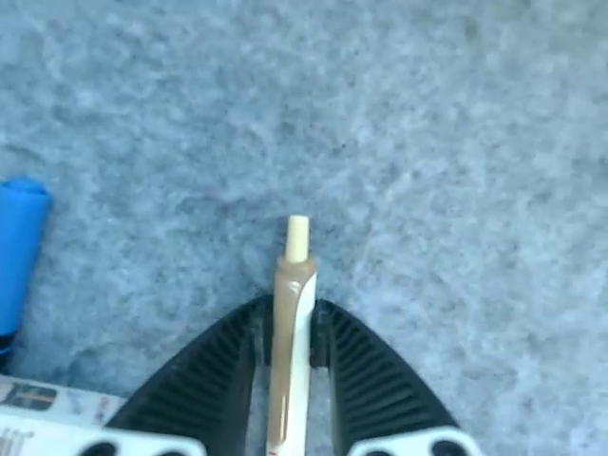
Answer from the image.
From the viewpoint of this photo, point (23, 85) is 4.7in away.
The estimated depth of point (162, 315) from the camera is 5.1in.
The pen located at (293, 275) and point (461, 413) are 2.7in apart.
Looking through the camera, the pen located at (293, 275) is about 4.8in away.
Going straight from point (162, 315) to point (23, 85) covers 3.0in.
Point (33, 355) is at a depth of 5.0in.
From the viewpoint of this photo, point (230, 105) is 4.8in away.
